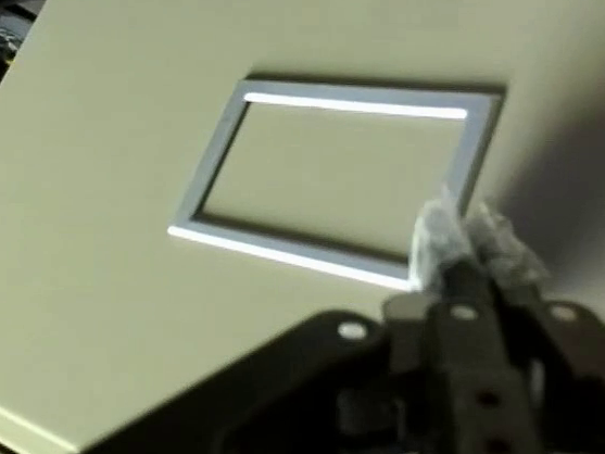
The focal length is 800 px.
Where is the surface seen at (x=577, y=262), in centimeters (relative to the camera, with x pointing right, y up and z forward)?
(6.1, -0.8, 17.7)

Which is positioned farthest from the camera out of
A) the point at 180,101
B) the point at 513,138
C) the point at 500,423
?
the point at 180,101

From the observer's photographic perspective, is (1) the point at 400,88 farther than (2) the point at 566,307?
Yes

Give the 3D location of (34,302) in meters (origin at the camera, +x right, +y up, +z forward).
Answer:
(-0.089, -0.025, 0.266)

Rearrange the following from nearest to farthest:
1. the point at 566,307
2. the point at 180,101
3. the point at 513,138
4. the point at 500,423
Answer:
the point at 500,423
the point at 566,307
the point at 513,138
the point at 180,101

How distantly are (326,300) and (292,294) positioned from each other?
1.1 cm

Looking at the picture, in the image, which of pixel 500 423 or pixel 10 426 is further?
pixel 10 426

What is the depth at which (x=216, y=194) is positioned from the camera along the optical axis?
24.2 centimetres

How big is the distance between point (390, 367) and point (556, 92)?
0.337 feet

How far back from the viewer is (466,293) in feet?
0.462

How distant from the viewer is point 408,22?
0.227 metres

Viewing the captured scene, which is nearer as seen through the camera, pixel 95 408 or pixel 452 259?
pixel 452 259

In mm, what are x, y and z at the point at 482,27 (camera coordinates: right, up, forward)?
(48, 54, 212)

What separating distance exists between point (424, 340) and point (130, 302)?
139 millimetres

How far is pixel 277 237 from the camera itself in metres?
0.223

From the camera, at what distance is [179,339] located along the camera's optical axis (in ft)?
0.745

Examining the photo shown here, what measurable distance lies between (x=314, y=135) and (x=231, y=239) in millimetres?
38

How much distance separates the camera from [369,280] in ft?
0.660

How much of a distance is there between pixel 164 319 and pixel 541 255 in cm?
11.0

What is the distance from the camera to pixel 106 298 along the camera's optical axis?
249mm

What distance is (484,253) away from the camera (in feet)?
0.526

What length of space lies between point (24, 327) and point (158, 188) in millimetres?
64

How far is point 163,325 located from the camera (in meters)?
0.233
